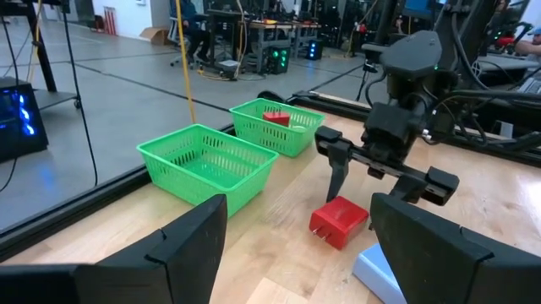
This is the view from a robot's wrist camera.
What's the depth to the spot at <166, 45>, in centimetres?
581 cm
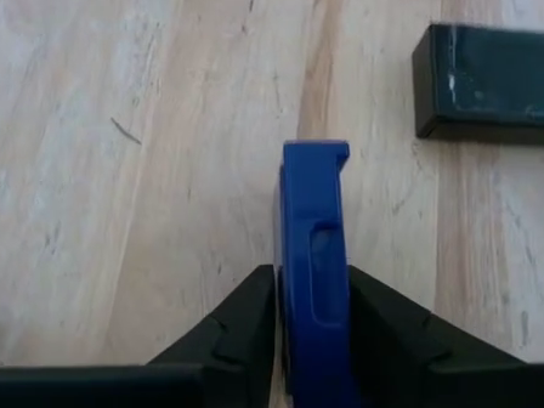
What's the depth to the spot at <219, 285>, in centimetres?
11 cm
